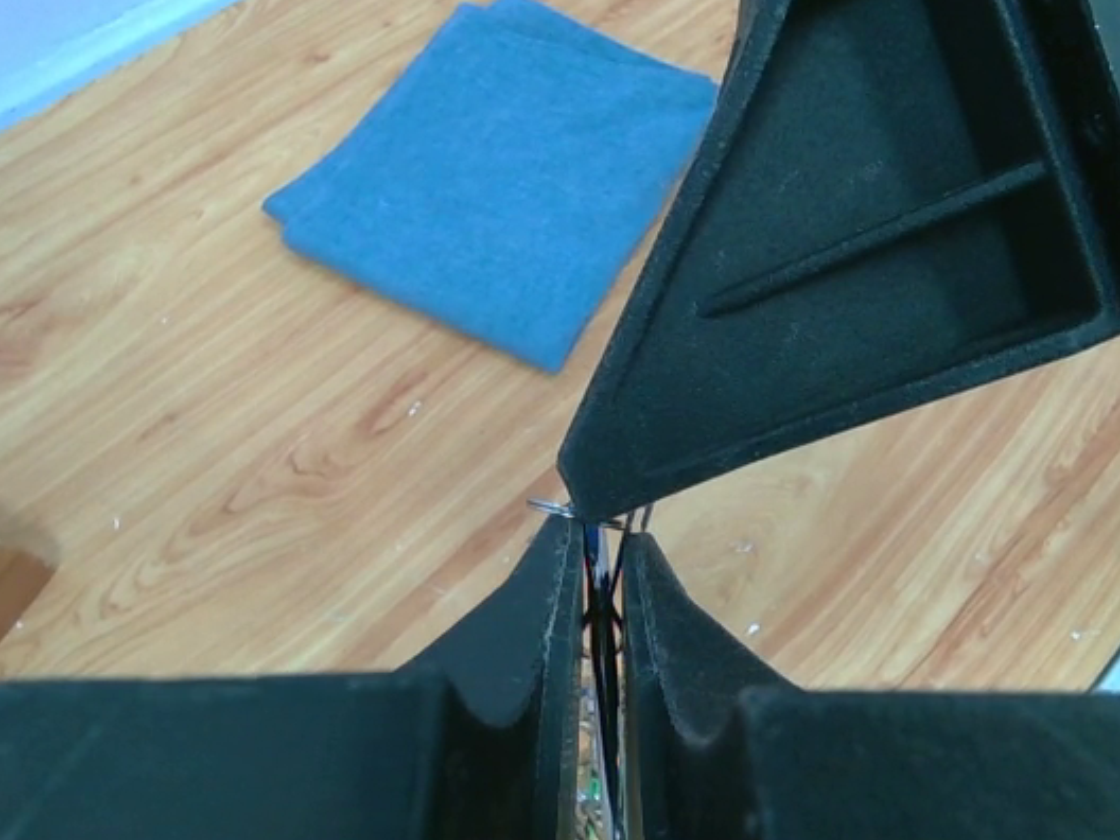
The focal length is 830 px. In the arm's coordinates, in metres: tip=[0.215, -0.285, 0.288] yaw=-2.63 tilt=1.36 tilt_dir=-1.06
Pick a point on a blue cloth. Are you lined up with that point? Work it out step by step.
Blue cloth: at (493, 196)
Spot straight below the gripper: (603, 545)
Offset right in the picture: about -0.073 m
Offset up in the picture: about 0.316 m
Picture right, in the arm's axes = (cos(yaw), sin(yaw)) = (cos(-2.63), sin(-2.63)) = (-0.872, -0.490)
Picture up, in the arm's axes = (-sin(yaw), cos(yaw)) = (0.490, -0.872)
Move = offset right * picture right + offset up * picture up = -0.073 * (-0.872, -0.490) + 0.316 * (0.490, -0.872) = (0.218, -0.240) m
Goal = tip + move = (0.215, -0.285) + (0.218, -0.240) = (0.433, -0.525) m
Length of the move = sqrt(0.218^2 + (-0.240)^2) = 0.324 m
Lined up (within 0.02 m)? 0.324 >= 0.02, so no
